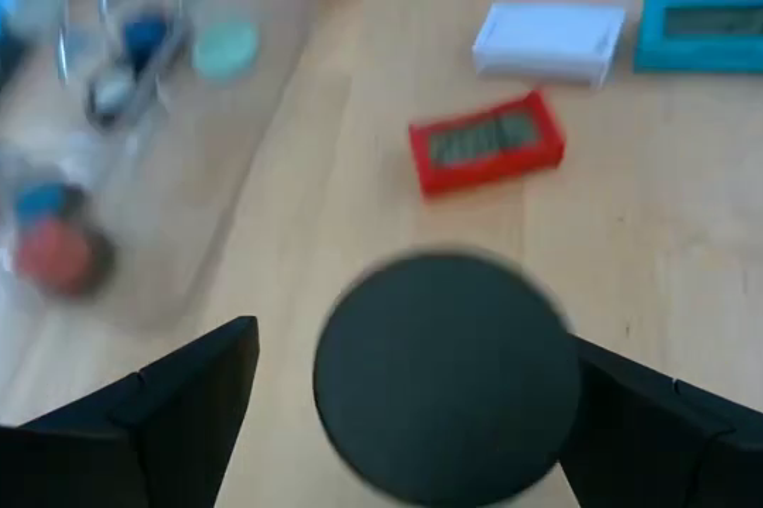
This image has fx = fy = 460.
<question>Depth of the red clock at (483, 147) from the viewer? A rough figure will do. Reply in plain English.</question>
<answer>In camera coordinates, the red clock at (483, 147) has a depth of 20 cm.</answer>
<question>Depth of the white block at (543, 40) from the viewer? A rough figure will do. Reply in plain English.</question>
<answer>In camera coordinates, the white block at (543, 40) has a depth of 22 cm.</answer>
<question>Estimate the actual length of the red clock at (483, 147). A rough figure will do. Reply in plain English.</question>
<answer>The estimate for the length of the red clock at (483, 147) is 6 cm.</answer>
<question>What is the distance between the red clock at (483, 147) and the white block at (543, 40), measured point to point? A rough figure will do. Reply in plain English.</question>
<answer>As the crow flies, the red clock at (483, 147) to the white block at (543, 40) is 6 cm.</answer>
